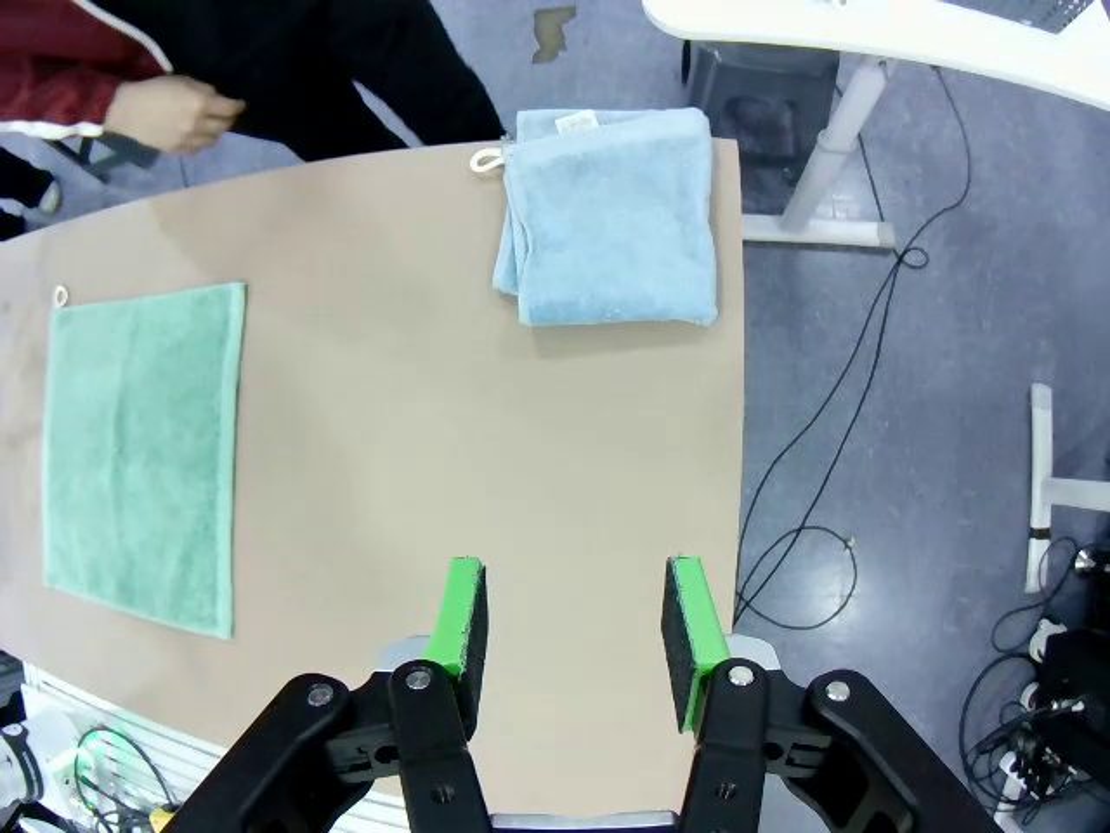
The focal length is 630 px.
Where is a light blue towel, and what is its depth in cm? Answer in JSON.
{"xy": [611, 219], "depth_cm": 47.3}
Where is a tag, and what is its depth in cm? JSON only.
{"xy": [580, 120], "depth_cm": 48.3}
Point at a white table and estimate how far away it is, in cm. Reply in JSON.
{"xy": [901, 26], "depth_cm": 46.4}
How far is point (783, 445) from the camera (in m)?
1.316
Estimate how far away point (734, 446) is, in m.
0.473
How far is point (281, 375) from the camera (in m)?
0.539
